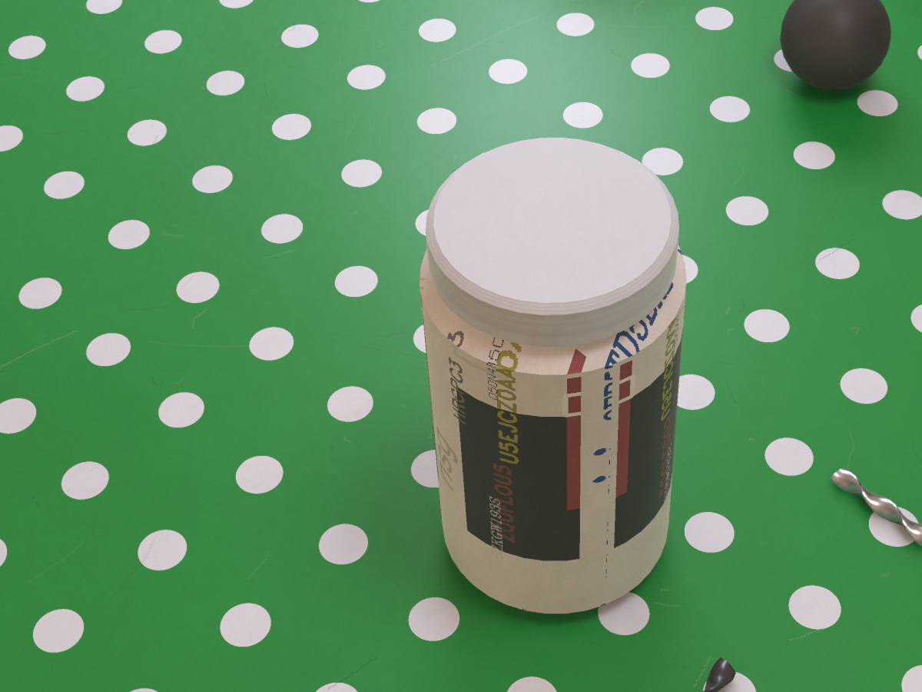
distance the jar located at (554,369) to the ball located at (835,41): 10.1 in.
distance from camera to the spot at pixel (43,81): 25.9 in.
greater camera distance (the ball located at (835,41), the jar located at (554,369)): The ball.
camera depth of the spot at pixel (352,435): 21.0 in.
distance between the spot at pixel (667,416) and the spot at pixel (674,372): 0.5 in.
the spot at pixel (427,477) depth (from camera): 20.5 in.
